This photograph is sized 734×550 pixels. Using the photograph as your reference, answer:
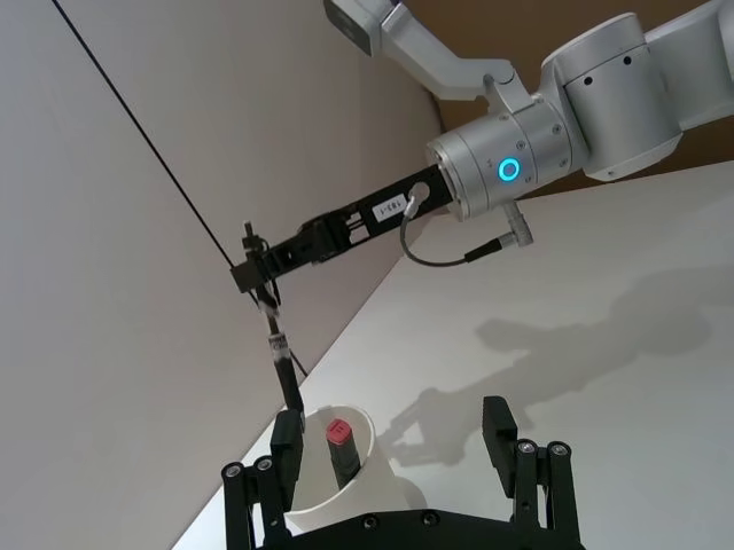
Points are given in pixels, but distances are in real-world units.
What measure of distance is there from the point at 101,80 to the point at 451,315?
455 millimetres

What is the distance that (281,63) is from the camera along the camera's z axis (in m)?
0.589

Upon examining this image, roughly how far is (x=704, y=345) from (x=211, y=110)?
0.549 meters

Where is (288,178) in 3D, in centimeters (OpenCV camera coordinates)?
(-10.5, -11.7, 58.7)

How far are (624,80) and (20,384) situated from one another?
47.7 centimetres

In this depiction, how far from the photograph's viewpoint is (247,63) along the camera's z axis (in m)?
0.548

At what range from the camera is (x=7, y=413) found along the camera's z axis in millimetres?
348

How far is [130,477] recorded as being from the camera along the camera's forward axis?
0.411 m

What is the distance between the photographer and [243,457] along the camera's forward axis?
19.74 inches

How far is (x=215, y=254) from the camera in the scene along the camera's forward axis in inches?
19.63

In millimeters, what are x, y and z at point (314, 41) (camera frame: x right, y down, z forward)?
(-77, -322, 639)

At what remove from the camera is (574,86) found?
26.5 centimetres

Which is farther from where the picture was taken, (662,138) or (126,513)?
(126,513)

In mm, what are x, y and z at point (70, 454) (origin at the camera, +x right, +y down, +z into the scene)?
(-252, 157, 378)

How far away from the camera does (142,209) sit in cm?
44.1

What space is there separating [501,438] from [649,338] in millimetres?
349

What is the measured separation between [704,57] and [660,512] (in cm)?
28.7

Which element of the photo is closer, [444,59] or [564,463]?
[564,463]

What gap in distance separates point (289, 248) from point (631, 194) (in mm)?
628

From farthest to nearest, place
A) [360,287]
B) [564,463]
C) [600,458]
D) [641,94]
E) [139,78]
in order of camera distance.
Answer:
[360,287]
[139,78]
[600,458]
[641,94]
[564,463]

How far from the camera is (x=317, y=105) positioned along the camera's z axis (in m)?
0.634

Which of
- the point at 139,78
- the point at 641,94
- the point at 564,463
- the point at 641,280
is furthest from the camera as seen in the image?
the point at 641,280
